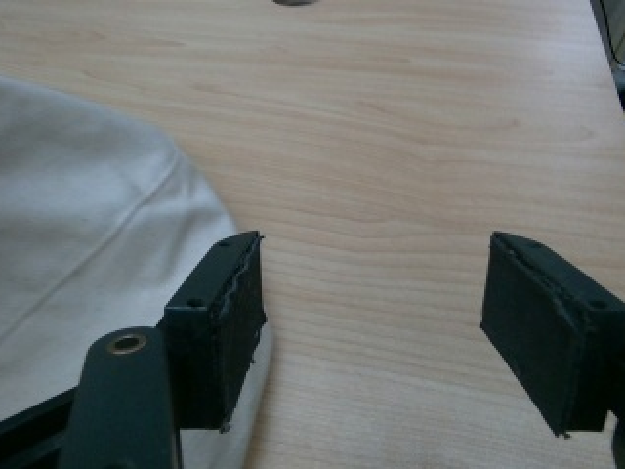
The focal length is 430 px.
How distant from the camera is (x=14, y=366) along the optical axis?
7.09 inches

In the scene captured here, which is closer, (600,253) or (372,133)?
(600,253)

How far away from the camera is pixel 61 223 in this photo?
21.2 centimetres

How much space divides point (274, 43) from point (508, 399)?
0.292 meters

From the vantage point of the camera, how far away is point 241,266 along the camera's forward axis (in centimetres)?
8.9

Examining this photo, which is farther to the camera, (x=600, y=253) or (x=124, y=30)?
(x=124, y=30)

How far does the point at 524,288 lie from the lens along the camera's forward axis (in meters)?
0.082

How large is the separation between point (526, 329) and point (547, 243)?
5.15 inches

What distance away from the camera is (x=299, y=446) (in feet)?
0.486

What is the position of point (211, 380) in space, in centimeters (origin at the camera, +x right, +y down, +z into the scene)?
(-1.7, 2.4, 7.2)

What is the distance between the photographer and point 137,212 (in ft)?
0.712

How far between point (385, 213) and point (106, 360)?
0.539 feet

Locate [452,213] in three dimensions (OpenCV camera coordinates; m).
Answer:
(0.070, -0.010, 0.208)

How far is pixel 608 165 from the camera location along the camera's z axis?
221 mm

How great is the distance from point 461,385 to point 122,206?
0.178m

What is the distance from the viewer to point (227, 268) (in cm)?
8.4

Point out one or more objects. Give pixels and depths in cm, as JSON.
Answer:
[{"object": "cap", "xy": [41, 235], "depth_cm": 20.9}]
